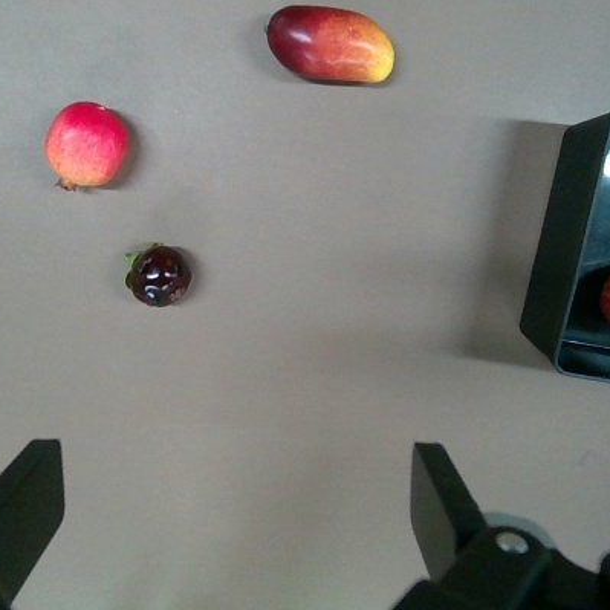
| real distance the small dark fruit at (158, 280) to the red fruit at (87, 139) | 0.146 m |
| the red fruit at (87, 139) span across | 0.076 m |
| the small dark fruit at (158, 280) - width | 0.061 m |
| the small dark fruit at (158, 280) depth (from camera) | 0.572 m |
